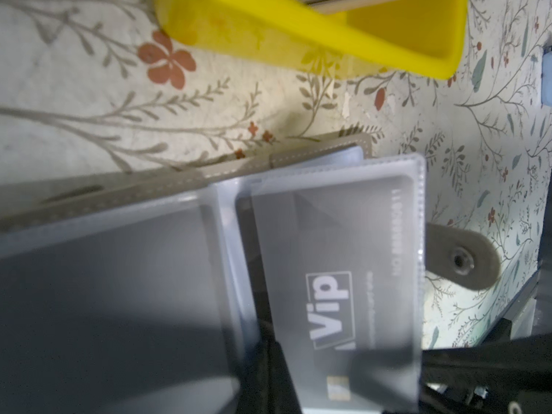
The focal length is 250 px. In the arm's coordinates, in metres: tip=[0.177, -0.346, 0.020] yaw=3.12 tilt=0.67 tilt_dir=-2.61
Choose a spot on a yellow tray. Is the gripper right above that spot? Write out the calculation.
Yellow tray: at (416, 19)
Spot straight below the gripper: (253, 348)
Offset right in the image: about 0.044 m
Offset up in the image: about 0.113 m
Image right, in the arm's axes = (cos(yaw), sin(yaw)) = (cos(3.12), sin(3.12)) = (-1.000, 0.022)
Image up, in the arm's axes = (-sin(yaw), cos(yaw)) = (-0.022, -1.000)
Move = offset right * image right + offset up * image up = 0.044 * (-1.000, 0.022) + 0.113 * (-0.022, -1.000) = (-0.046, -0.112) m
Goal = tip + move = (0.177, -0.346) + (-0.046, -0.112) = (0.131, -0.458) m
Distance to move = sqrt((-0.046)^2 + (-0.112)^2) = 0.121 m
Lined up (within 0.02 m)? 0.121 >= 0.02, so no
